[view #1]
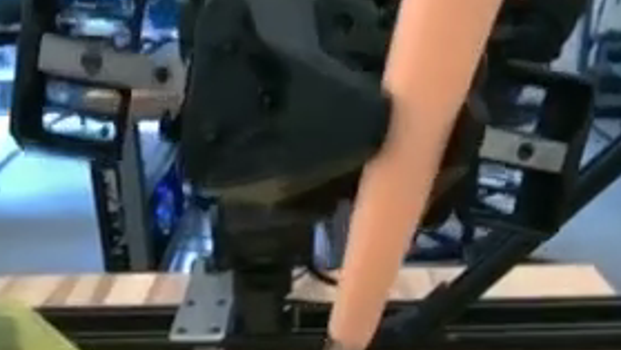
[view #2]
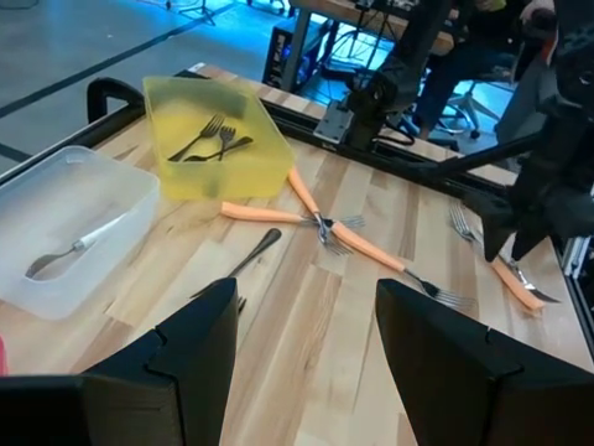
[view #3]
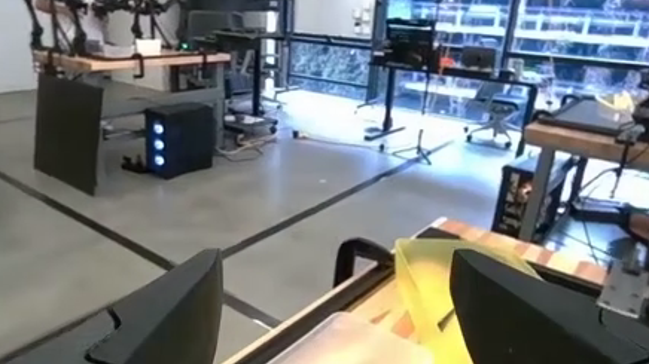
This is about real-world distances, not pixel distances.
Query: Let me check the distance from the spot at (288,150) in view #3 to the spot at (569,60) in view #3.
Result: 254.2 cm
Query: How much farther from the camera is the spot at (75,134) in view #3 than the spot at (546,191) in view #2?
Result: 256.0 cm
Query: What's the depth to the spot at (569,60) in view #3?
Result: 427.4 cm
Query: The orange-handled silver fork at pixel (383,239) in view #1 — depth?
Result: 16.0 cm
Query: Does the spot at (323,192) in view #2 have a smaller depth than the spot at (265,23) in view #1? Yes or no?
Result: no
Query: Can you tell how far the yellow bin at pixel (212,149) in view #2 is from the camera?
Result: 63.8 cm
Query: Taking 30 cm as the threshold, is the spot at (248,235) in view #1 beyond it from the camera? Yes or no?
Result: yes
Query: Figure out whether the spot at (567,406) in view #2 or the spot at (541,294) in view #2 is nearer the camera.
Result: the spot at (567,406) in view #2
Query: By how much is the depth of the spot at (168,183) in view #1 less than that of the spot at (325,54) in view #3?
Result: 304.2 cm
